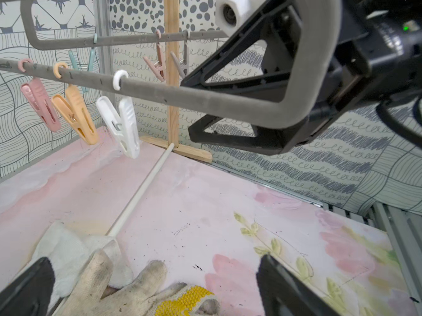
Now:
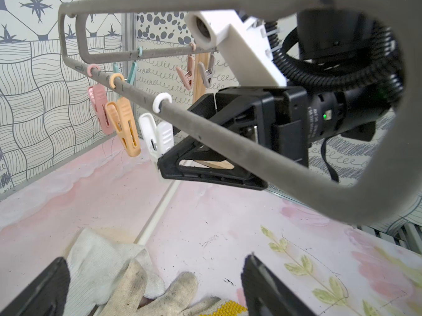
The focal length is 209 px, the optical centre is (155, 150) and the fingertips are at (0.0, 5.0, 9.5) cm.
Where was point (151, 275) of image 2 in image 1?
[119, 265]
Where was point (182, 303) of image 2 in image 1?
[149, 291]
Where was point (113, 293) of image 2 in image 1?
[76, 285]
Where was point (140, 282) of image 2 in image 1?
[105, 272]
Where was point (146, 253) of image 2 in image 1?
[115, 244]
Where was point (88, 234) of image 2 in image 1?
[56, 228]
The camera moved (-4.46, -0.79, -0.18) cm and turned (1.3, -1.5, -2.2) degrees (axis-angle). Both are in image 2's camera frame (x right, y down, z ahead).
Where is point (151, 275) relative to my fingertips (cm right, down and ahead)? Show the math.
Match in image 1: (119, 265)
Lens distortion: small
Without the rotation = (119, 265) rotated by (-1.3, 1.5, 2.2) degrees = (120, 269)
Shift in x = 120 - 151 = -31 px
Pixels from centre = 120 - 155 = -35 px
Depth = (focal length * move right - pixels from centre * move ahead) / shift = (209 * (-4.46) - (-35) * (-0.18)) / (-31) = (-932.14 - 6.3) / (-31) = -938.44 / (-31) = 30.3 cm
Right of the camera ~ -0.5 cm
Down from the camera ~ 17.1 cm
From the fingertips = (right, down, depth) - fingertips = (-0.5, 17.1, 30.3) - (0.0, 5.0, 9.5) = (-0.5, 12.1, 20.8) cm
Between the fingers? no
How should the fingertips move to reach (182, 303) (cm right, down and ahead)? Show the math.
Match in image 1: (149, 291)
Lens distortion: small
Without the rotation = (149, 291) rotated by (-1.3, 1.5, 2.2) degrees = (149, 298)
Shift in x = 149 - 182 = -33 px
Pixels from centre = 149 - 155 = -6 px
Depth = (focal length * move right - pixels from centre * move ahead) / shift = (209 * (-4.46) - (-6) * (-0.18)) / (-33) = (-932.14 - 1.08) / (-33) = -933.22 / (-33) = 28.3 cm
Right of the camera ~ 3.7 cm
Down from the camera ~ 19.5 cm
From the fingertips = (right, down, depth) - fingertips = (3.7, 19.5, 28.3) - (0.0, 5.0, 9.5) = (3.7, 14.5, 18.8) cm
Between the fingers? no
